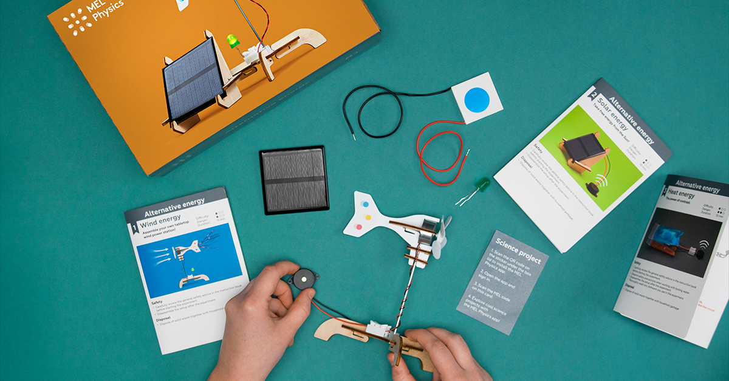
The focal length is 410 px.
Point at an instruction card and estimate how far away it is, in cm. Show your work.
Position in the image: (582, 165)
Endpoints: (527, 214), (636, 115)
Apparent size = √((636 − 527)² + (214 − 115)²) = 147 px
Real size ≈ 14.1 cm
Distance from the camera = focal length × real size / apparent size = 410 × 14.1 / 147 = 39.3 cm
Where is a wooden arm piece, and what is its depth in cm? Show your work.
Position in the image: (365, 337)
Endpoints: (321, 324), (432, 362)
Apparent size = √((432 − 321)² + (362 − 324)²) = 117 px
Real size ≈ 11.4 cm
Distance from the camera = focal length × real size / apparent size = 410 × 11.4 / 117 = 39.9 cm
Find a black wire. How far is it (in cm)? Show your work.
Position in the image: (373, 97)
Endpoints: (344, 116), (449, 88)
Apparent size = √((449 − 344)² + (116 − 88)²) = 109 px
Real size ≈ 10.7 cm
Distance from the camera = focal length × real size / apparent size = 410 × 10.7 / 109 = 40.2 cm
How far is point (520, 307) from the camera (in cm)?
40.2
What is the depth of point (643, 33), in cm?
39.7
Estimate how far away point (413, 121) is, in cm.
40.5
